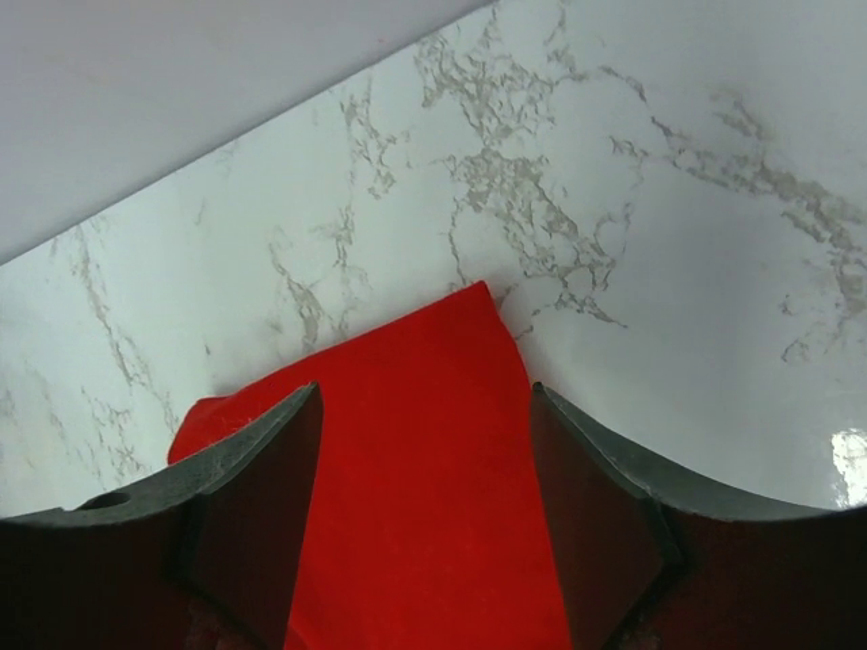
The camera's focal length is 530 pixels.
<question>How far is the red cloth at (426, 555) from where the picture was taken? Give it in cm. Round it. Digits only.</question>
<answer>20</answer>
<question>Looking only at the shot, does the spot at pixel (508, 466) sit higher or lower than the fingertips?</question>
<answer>lower</answer>
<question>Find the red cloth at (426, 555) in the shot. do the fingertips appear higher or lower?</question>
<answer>higher</answer>
